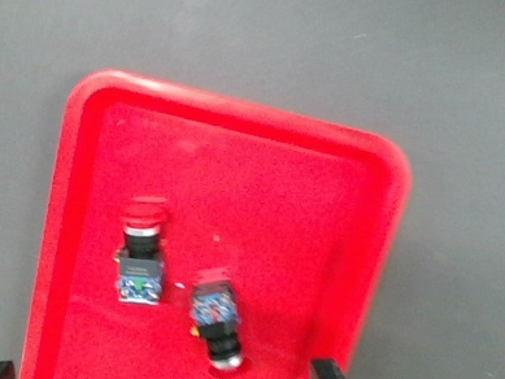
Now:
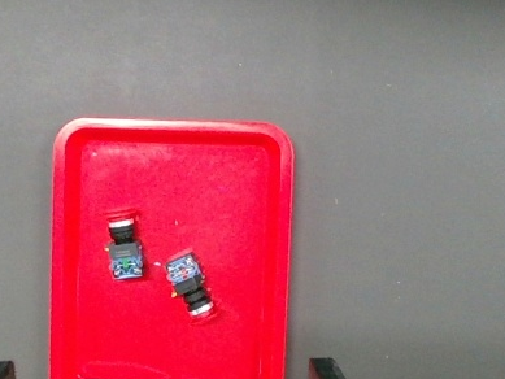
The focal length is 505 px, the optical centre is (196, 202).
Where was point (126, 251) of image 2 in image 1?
[142, 269]
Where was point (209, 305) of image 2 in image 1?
[238, 358]
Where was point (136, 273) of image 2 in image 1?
[151, 298]
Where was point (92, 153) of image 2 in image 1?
[120, 120]
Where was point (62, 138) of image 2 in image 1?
[82, 94]
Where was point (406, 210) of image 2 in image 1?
out of view
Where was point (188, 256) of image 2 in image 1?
[224, 289]
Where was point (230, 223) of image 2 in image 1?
[290, 255]
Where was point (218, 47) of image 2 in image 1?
[333, 2]
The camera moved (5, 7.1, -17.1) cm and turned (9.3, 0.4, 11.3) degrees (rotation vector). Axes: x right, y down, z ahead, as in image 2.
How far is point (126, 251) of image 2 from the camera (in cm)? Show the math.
In image 1: (142, 269)
Lens distortion: small
Corrected for the turn = (142, 269) rotated by (-9.3, -0.4, -11.3) degrees = (159, 365)
Shift in y = 365 - 251 = 114 px
Pixels from centre = 365 - 202 = 163 px
Depth = (focal length × move down - pixels from centre × move ahead) / shift = (505 × 7.1 - 163 × (-17.1)) / 114 = (3585.5 - (-2787.3)) / 114 = 6372.8 / 114 = 55.9 cm
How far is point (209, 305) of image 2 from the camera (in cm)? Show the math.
In image 1: (238, 358)
Lens distortion: small
Corrected for the turn = (238, 358) rotated by (-9.3, -0.4, -11.3) degrees = (277, 441)
Shift in y = 441 - 305 = 136 px
Pixels from centre = 441 - 202 = 239 px
Depth = (focal length × move down - pixels from centre × move ahead) / shift = (505 × 7.1 - 239 × (-17.1)) / 136 = (3585.5 - (-4086.9)) / 136 = 7672.4 / 136 = 56.4 cm
